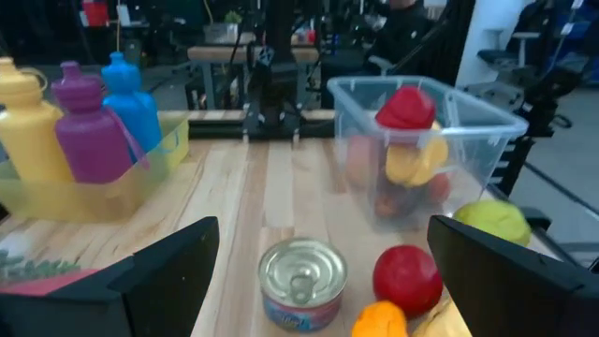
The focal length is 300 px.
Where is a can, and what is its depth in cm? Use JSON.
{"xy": [302, 267], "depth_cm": 29.3}
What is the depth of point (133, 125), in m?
0.432
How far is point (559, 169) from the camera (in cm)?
232.0
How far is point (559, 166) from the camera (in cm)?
236.6
